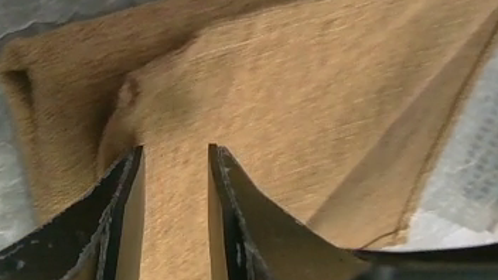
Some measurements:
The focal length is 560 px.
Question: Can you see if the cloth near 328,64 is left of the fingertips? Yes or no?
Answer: no

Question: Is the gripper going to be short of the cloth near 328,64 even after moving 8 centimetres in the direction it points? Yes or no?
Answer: no

